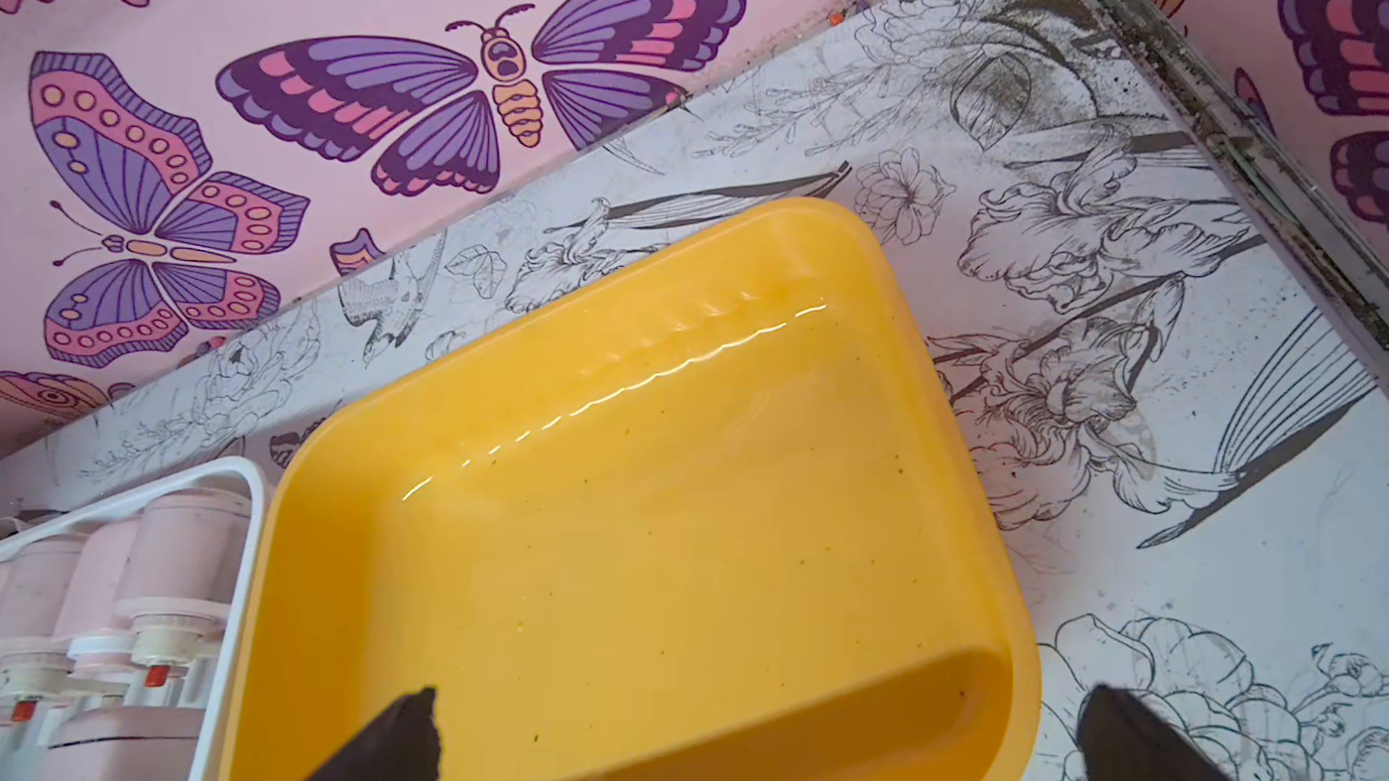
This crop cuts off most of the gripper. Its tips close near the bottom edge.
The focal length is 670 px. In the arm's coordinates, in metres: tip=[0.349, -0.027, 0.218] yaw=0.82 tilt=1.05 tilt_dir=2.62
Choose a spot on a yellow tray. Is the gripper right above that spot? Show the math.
Yellow tray: pixel (646, 527)
Spot straight below the gripper: (949, 768)
Error right in the image ≈ -0.146 m
Error up in the image ≈ 0.103 m
Image right, in the arm's axes = (cos(yaw), sin(yaw)) = (cos(0.82), sin(0.82)) = (0.682, 0.731)
Image up, in the arm's axes = (-sin(yaw), cos(yaw)) = (-0.731, 0.682)
Move = error right * image right + error up * image up = -0.146 * (0.682, 0.731) + 0.103 * (-0.731, 0.682) = (-0.175, -0.036) m
Goal = tip + move = (0.349, -0.027) + (-0.175, -0.036) = (0.174, -0.063) m
Distance to move = sqrt((-0.175)^2 + (-0.036)^2) = 0.179 m
Lined up (within 0.02 m)? 0.179 >= 0.02, so no
